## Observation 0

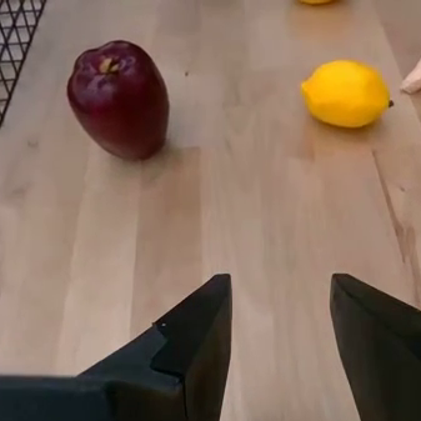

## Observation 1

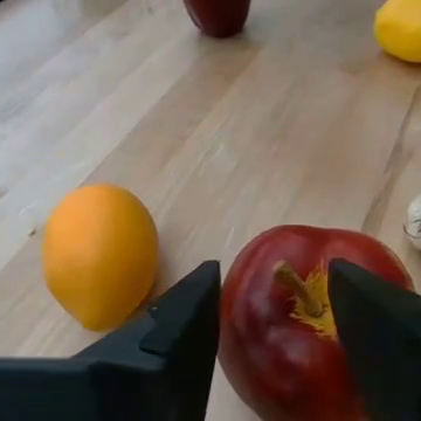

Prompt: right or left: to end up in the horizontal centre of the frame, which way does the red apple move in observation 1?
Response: left

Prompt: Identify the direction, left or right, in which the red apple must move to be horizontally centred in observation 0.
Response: right

